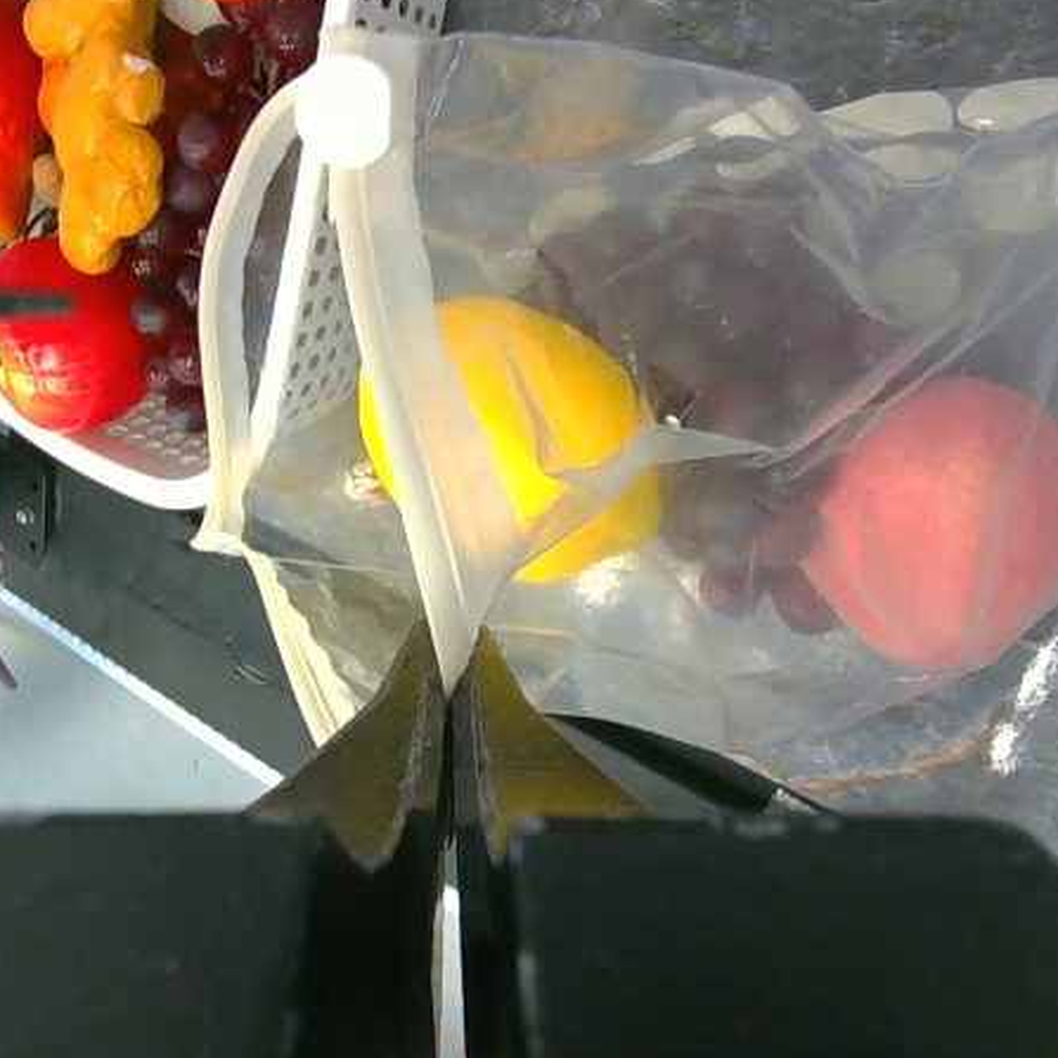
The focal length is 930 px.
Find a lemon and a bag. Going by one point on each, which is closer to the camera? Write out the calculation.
Lemon: at (550, 401), depth ≈ 23.8 cm
Bag: at (760, 401), depth ≈ 30.5 cm
Comparison: 23.8 < 30.5
Answer: lemon
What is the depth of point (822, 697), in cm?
32.6
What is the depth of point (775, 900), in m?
0.031
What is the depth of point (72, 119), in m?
0.318
